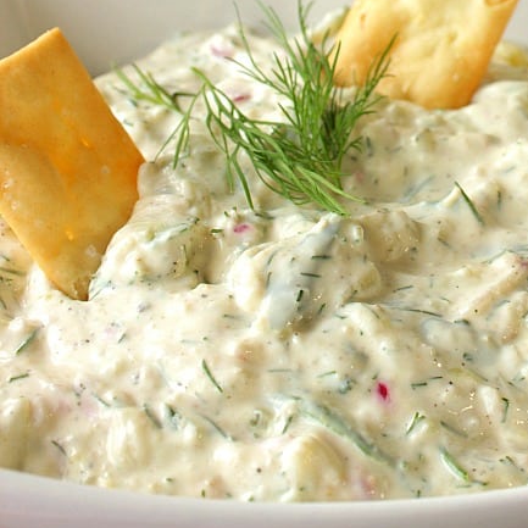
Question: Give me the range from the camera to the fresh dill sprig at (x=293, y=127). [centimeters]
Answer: 43 centimetres

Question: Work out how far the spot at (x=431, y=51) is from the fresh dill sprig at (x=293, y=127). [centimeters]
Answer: 4 centimetres

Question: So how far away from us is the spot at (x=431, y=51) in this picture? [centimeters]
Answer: 46 centimetres

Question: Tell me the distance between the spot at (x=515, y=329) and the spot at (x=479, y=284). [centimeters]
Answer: 1 centimetre

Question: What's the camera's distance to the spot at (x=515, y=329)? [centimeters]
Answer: 40 centimetres

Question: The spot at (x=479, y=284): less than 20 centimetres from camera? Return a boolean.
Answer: false

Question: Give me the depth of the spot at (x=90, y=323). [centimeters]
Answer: 40 centimetres

